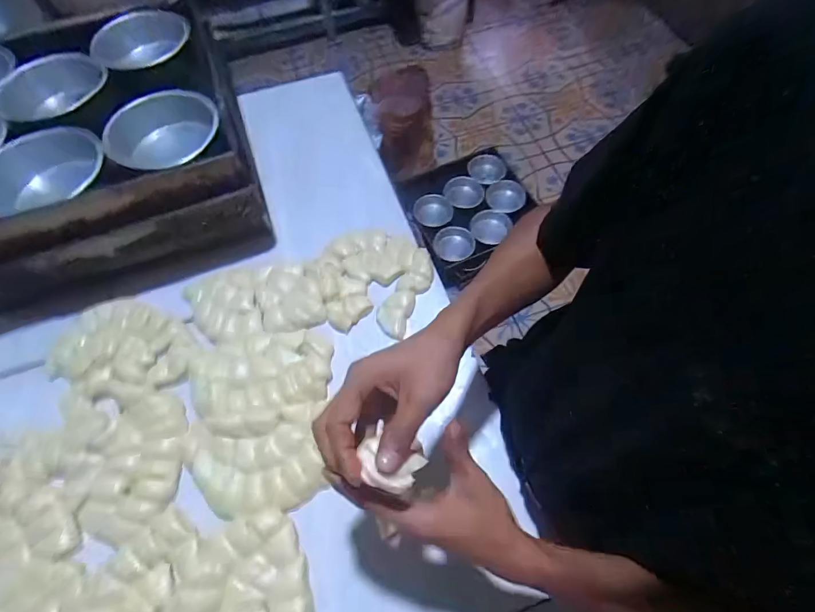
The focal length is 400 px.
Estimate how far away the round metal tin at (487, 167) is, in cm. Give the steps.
Edge pixels: (467, 169), (507, 169)
Real span ≈ 17.6 cm
Span in pixels = 507 − 467 = 40 px
Distance = focal length × real span ÷ span in pixels = 400 × 17.6 ÷ 40 = 176.0 cm
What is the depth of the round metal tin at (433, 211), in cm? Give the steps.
Edge pixels: (412, 211), (453, 211)
Real span ≈ 17.3 cm
Span in pixels = 453 − 412 = 41 px
Distance = focal length × real span ÷ span in pixels = 400 × 17.3 ÷ 41 = 168.8 cm
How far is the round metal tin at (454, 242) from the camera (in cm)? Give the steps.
Edge pixels: (432, 245), (475, 244)
Real span ≈ 17.1 cm
Span in pixels = √((475 − 432)² + (245 − 244)²) = 43 px
Distance = focal length × real span ÷ span in pixels = 400 × 17.1 ÷ 43 = 159.1 cm
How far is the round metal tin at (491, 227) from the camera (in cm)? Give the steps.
Edge pixels: (469, 227), (512, 227)
Real span ≈ 17.1 cm
Span in pixels = 512 − 469 = 43 px
Distance = focal length × real span ÷ span in pixels = 400 × 17.1 ÷ 43 = 159.1 cm
